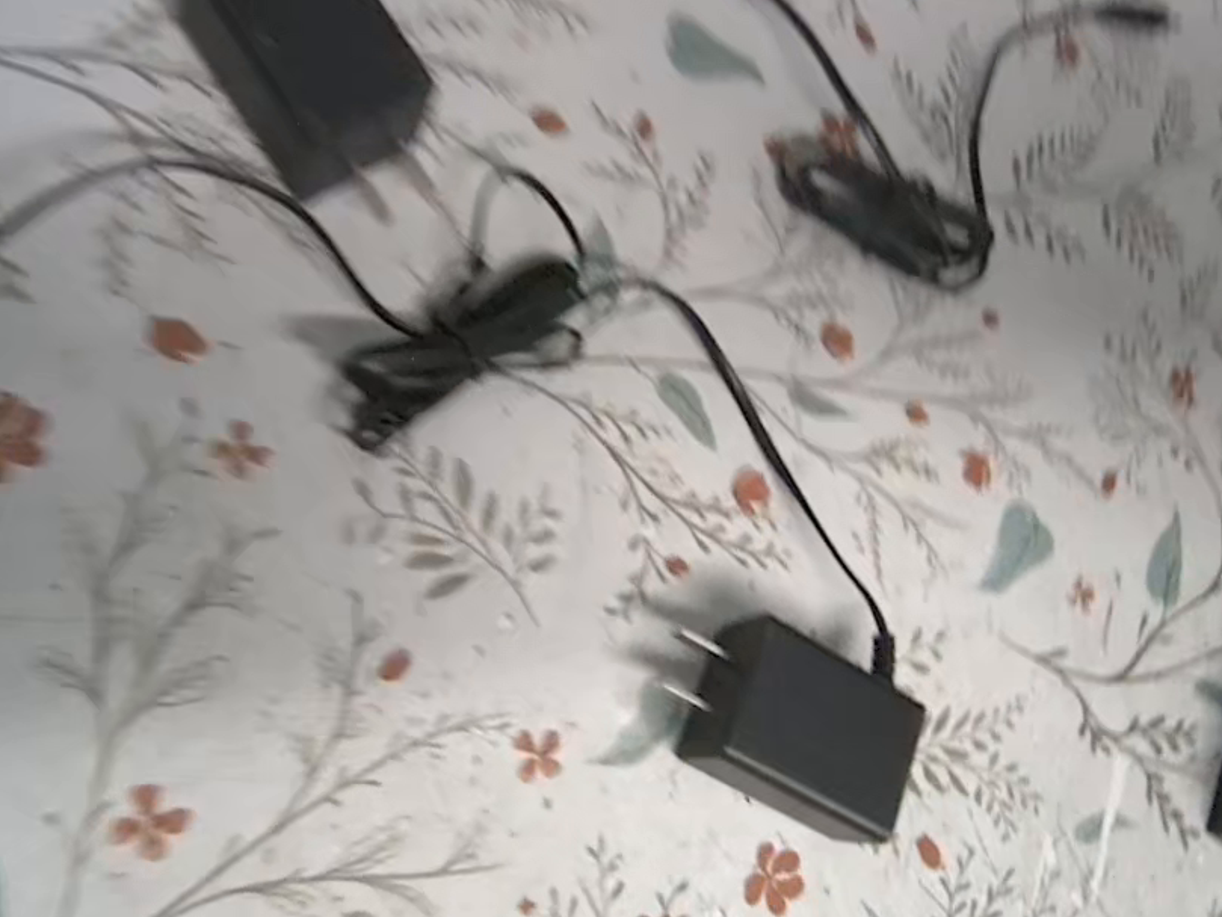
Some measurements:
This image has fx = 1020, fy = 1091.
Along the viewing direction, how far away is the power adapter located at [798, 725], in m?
About 0.235 m from the camera.
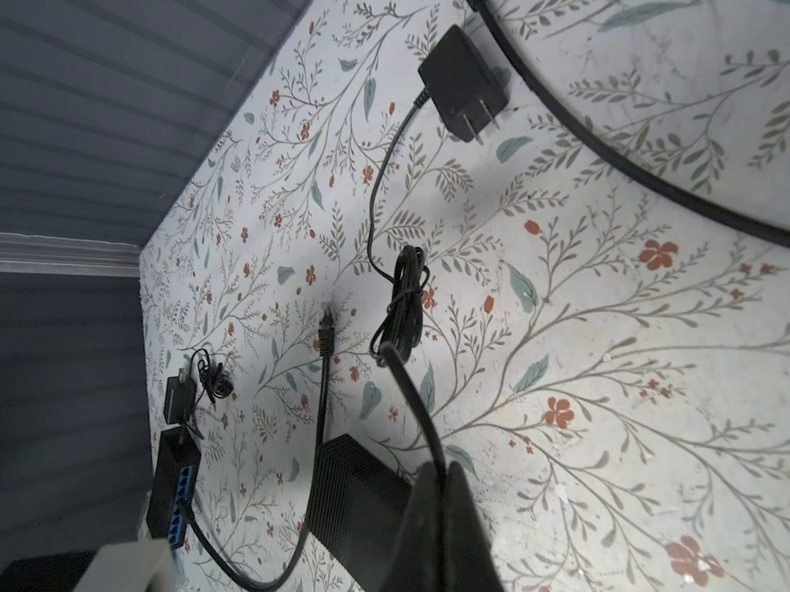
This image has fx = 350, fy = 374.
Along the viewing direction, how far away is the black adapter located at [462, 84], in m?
About 0.201 m from the camera.
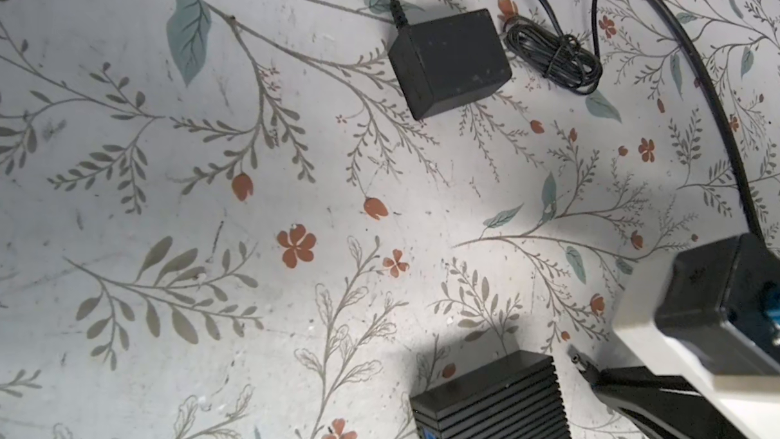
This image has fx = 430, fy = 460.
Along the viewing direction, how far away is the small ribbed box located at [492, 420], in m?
About 0.191 m from the camera.
